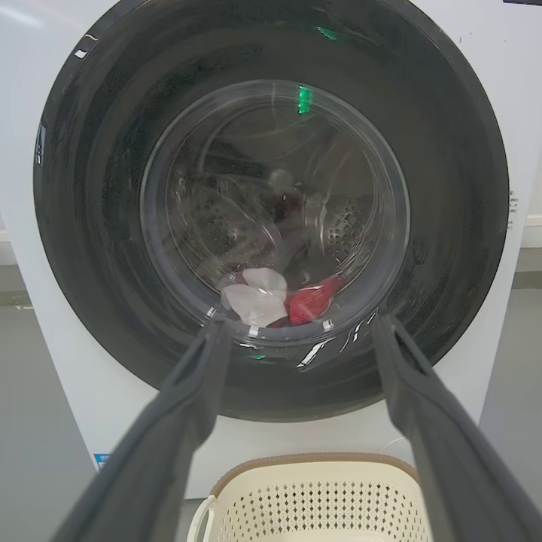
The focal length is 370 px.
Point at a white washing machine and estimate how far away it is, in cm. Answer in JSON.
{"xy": [224, 138], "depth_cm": 38.8}
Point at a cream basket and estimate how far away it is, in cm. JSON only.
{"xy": [304, 497], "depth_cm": 50.2}
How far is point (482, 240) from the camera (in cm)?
37.3
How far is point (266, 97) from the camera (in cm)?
35.4
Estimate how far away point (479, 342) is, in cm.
47.2
